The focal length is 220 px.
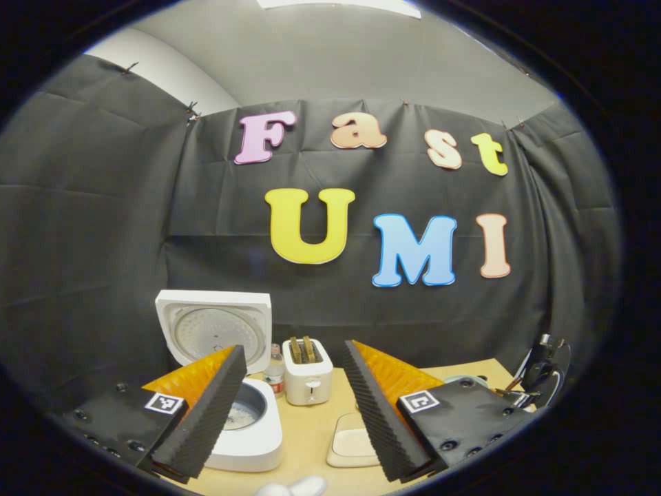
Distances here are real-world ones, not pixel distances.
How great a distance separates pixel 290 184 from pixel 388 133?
0.555 meters

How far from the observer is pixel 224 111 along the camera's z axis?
1.007 meters

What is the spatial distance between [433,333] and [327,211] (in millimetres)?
766

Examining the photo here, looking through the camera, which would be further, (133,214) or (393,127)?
(393,127)

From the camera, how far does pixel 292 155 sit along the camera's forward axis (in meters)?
0.929

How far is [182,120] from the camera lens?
0.925 metres

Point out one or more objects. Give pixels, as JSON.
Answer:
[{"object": "rice cooker", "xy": [245, 428]}]

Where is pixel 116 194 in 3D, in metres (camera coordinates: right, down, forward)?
(-0.895, -0.274, 0.575)

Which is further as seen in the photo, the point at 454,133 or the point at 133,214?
the point at 454,133

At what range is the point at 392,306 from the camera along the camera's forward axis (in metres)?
0.861

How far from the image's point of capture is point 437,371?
0.695 meters

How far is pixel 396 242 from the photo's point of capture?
2.836 feet

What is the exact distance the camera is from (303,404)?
50.2 cm

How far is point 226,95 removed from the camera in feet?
7.444

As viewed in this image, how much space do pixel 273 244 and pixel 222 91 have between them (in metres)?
3.183

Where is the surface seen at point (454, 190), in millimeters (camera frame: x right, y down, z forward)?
(582, -293, 866)

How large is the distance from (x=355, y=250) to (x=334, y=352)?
0.513 m
